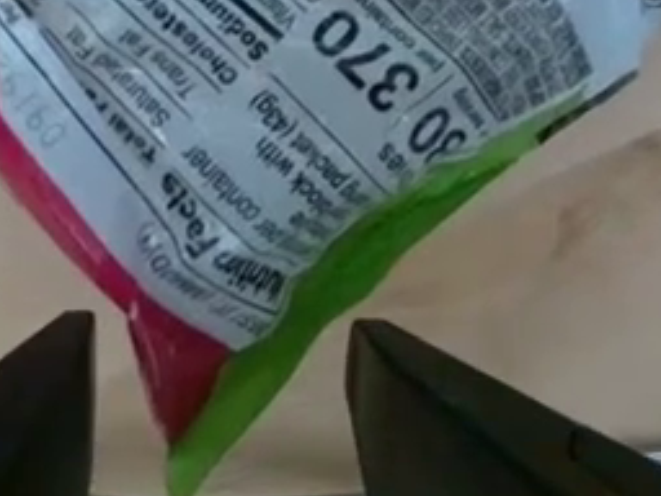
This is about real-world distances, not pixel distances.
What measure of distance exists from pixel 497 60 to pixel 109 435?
91mm

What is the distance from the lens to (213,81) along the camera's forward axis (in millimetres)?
83

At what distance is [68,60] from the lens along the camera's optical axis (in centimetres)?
8.1

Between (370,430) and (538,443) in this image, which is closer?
(538,443)

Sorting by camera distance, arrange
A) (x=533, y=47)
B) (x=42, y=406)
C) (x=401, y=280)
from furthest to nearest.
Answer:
(x=401, y=280) > (x=533, y=47) > (x=42, y=406)

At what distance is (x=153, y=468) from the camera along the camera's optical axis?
14.5 cm

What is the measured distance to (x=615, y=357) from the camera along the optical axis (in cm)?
15.3

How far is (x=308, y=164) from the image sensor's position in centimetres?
8.8

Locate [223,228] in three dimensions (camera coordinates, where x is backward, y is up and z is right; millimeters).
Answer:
(-89, 2, -11)

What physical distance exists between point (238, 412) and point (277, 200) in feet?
0.101

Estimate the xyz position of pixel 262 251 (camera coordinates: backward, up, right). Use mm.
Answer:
(-92, 0, -8)

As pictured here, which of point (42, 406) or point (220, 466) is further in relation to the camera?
point (220, 466)

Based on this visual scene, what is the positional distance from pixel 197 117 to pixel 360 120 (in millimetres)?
17

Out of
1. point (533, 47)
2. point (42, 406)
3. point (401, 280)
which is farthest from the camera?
point (401, 280)

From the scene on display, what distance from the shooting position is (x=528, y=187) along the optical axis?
141 mm

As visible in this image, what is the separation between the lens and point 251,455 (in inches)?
5.80

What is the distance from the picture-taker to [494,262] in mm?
144

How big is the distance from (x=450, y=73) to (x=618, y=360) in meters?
0.082

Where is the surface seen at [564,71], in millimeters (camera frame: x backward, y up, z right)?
(-97, 19, 25)

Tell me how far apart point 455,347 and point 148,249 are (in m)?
0.073

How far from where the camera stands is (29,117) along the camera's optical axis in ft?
0.271

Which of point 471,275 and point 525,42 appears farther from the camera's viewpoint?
point 471,275
